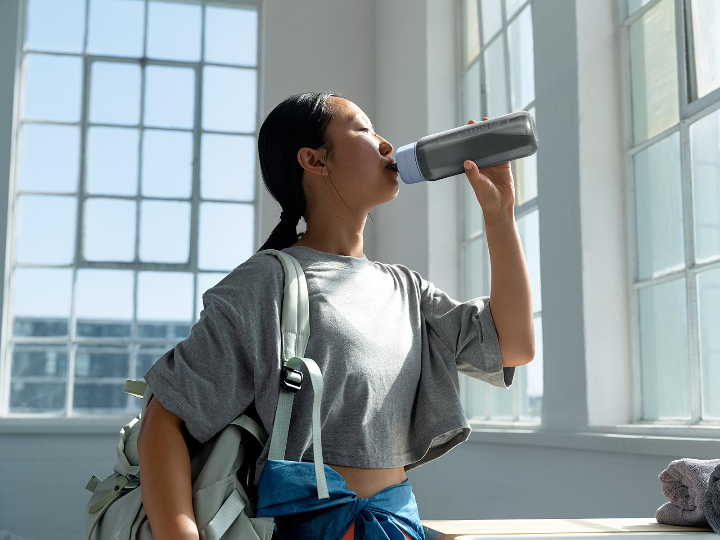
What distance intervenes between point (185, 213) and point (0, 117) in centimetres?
101

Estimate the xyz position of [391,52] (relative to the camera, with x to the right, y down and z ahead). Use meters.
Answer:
(0.16, -1.10, 3.32)

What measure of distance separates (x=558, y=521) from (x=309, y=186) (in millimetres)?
636

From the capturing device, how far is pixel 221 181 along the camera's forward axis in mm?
3572

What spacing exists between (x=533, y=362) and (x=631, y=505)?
2.26ft

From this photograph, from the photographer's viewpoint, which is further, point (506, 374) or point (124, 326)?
point (124, 326)

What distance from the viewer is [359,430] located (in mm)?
758

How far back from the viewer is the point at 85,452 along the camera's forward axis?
10.00 ft

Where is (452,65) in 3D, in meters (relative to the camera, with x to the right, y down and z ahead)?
(0.40, -0.89, 2.84)

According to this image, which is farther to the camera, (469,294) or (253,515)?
(469,294)

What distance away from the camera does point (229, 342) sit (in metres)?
0.74

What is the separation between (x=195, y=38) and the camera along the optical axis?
11.9ft

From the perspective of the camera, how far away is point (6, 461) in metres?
3.00

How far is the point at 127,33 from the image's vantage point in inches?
140

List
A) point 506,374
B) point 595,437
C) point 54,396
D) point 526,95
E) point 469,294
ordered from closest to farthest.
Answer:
1. point 506,374
2. point 595,437
3. point 526,95
4. point 469,294
5. point 54,396

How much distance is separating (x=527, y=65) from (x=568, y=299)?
936 millimetres

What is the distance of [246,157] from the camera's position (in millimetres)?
3605

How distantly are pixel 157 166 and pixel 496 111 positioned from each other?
1.91m

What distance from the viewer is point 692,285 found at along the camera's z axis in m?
1.41

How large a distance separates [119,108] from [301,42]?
1043 mm

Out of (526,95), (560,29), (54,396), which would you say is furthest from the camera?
(54,396)

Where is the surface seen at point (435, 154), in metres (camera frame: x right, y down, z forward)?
(0.10, -0.16, 0.88)

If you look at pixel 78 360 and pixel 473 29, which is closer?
pixel 473 29
